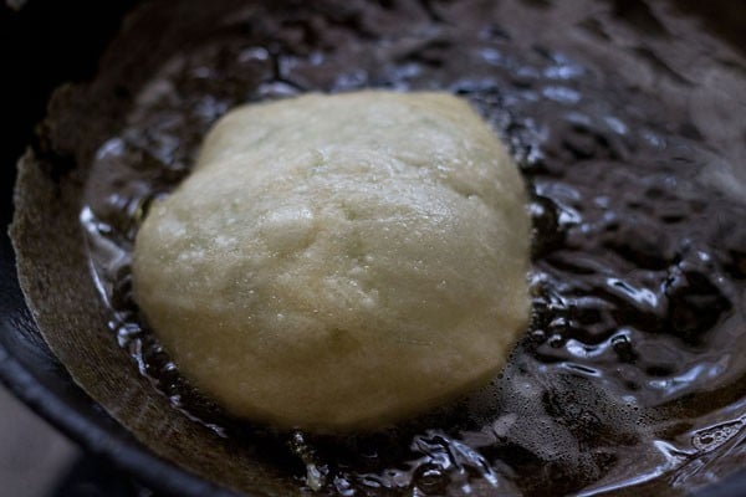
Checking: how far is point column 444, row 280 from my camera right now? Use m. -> 0.337 meters
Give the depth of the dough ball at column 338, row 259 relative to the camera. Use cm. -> 33.5 centimeters
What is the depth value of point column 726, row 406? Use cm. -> 34.1 centimeters
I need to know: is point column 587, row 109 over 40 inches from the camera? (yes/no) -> no
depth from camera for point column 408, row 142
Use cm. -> 36.6 centimeters
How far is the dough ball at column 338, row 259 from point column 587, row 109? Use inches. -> 4.8 inches
